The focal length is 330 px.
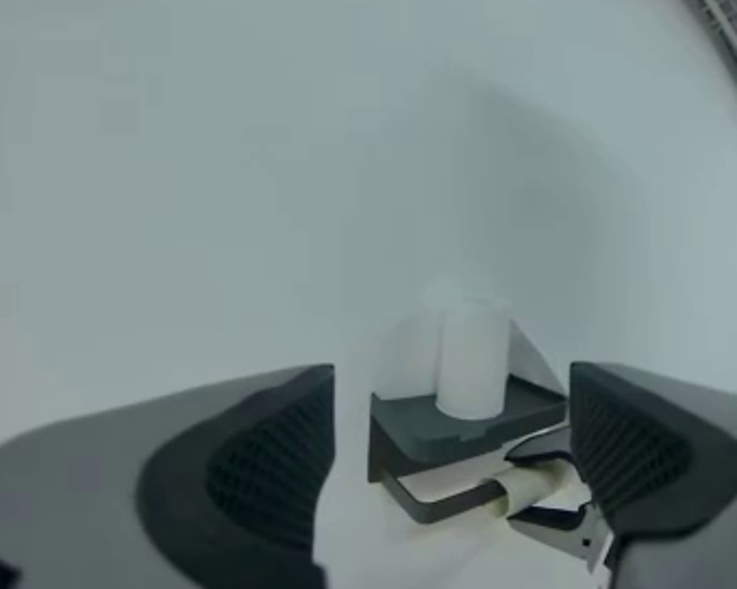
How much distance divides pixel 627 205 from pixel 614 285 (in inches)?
5.89

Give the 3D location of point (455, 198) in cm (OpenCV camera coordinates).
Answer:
(8.9, -9.8, 32.2)

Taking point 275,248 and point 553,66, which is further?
point 553,66

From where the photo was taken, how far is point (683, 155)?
1.719 feet

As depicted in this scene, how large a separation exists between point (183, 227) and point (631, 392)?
11.25 inches

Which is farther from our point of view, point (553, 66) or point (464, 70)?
point (553, 66)

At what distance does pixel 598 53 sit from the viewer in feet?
1.270

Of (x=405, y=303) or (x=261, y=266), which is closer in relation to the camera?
(x=261, y=266)

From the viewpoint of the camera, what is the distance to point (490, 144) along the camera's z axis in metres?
0.328

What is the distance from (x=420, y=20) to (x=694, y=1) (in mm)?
1779

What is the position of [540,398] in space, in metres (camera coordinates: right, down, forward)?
(0.165, 0.113, 0.304)

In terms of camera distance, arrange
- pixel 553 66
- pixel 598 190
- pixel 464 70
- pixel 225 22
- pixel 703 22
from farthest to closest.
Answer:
1. pixel 703 22
2. pixel 598 190
3. pixel 553 66
4. pixel 464 70
5. pixel 225 22

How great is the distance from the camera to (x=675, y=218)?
20.07 inches

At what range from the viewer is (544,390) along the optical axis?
1.059 ft

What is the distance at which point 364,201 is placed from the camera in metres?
0.291

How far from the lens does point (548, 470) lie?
291mm

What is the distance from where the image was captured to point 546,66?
1.136 ft

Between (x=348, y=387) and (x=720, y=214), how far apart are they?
1197 mm

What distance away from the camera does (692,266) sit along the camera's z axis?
0.560m

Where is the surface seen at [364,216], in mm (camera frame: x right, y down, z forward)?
(-5, -70, 293)

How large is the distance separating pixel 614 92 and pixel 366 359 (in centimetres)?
61.1

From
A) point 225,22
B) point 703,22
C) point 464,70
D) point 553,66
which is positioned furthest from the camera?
point 703,22

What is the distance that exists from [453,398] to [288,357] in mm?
149
